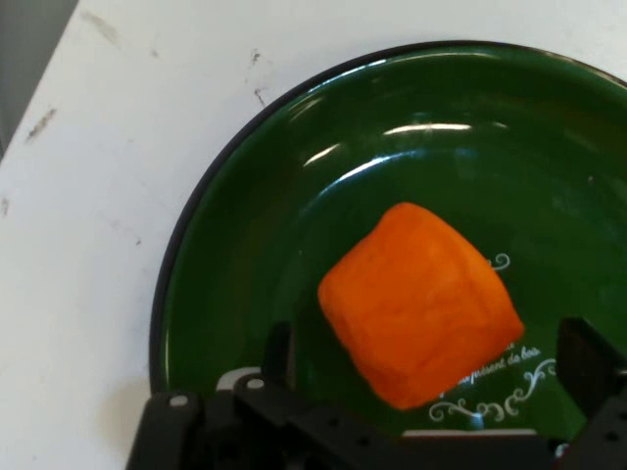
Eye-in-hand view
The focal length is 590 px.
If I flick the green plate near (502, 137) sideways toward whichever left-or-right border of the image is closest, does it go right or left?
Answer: right
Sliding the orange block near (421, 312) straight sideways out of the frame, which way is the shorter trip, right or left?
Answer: right
